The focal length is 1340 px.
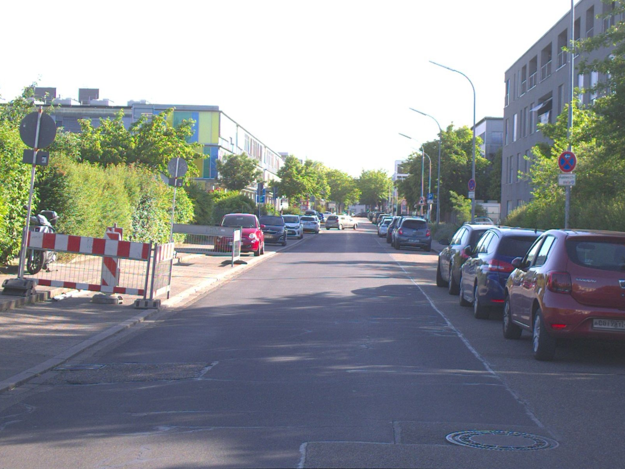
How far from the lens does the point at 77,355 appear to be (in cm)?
1502

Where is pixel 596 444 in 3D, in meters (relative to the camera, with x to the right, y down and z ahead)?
(2.00, 1.47, 9.42)

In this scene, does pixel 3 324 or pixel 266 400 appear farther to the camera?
pixel 3 324

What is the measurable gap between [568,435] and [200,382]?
4.17 m

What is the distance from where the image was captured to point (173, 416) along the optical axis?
10.4m

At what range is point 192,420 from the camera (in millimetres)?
10192

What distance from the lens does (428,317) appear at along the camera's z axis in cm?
2091

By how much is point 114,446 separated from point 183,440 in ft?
1.57

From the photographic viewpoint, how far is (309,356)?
49.1ft

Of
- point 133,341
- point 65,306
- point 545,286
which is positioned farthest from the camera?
point 65,306

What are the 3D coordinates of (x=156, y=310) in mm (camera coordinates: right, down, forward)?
(-2515, 1221, 21597)

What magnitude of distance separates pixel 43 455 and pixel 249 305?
561 inches

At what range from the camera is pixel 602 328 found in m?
14.7

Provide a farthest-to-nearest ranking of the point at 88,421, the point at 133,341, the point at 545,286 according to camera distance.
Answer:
the point at 133,341, the point at 545,286, the point at 88,421

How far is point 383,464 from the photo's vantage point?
8.36m

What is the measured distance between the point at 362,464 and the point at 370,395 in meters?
3.29

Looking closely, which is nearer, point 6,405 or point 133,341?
point 6,405

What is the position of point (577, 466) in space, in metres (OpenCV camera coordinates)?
(1.70, 1.48, 8.58)

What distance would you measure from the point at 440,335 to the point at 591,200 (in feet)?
72.1

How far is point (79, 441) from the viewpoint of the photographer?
937 cm

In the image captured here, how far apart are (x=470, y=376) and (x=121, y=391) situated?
3.43 m

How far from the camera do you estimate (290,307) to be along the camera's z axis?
22697mm
